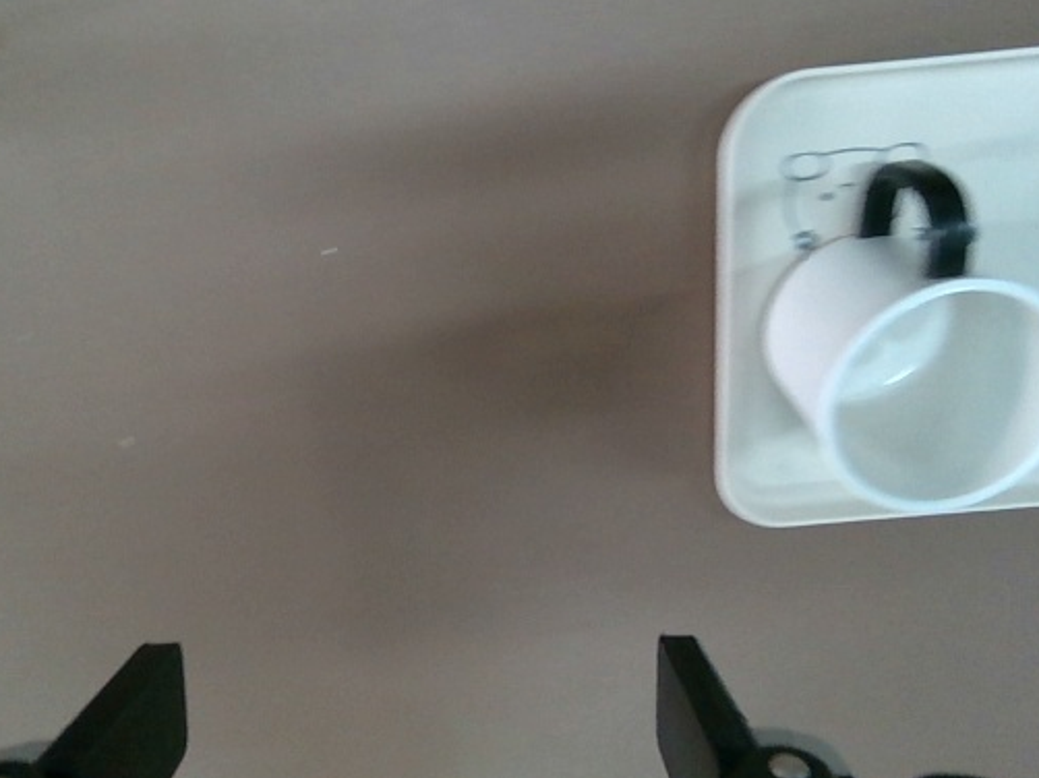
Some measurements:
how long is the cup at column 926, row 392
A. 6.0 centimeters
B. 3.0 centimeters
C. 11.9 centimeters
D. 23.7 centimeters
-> C
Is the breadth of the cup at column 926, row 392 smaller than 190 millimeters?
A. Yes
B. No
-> A
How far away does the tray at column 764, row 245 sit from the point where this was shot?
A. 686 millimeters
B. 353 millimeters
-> B
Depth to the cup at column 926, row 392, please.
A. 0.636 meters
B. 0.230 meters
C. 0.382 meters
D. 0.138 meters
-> C
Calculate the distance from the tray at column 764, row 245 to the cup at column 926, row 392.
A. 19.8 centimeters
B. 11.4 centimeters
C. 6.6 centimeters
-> B
